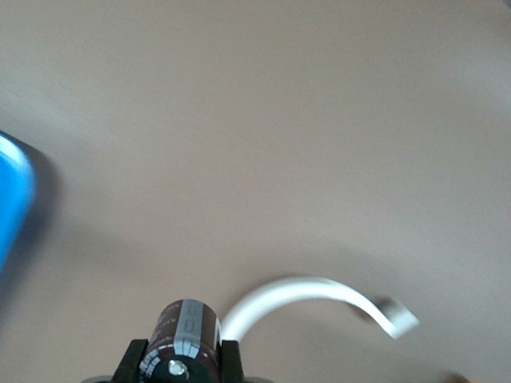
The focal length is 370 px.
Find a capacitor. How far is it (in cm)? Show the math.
Position in the image: (181, 364)
Opposite edges: (142, 359), (219, 357)
Size in pixels = √((219 − 142)² + (359 − 357)²) = 77 px
Physical size ≈ 2.8 cm
Depth = focal length × physical size ÷ size in pixels = 370 × 2.8 ÷ 77 = 13.5 cm
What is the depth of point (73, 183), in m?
0.309
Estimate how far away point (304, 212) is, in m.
0.311
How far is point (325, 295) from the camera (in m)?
0.297
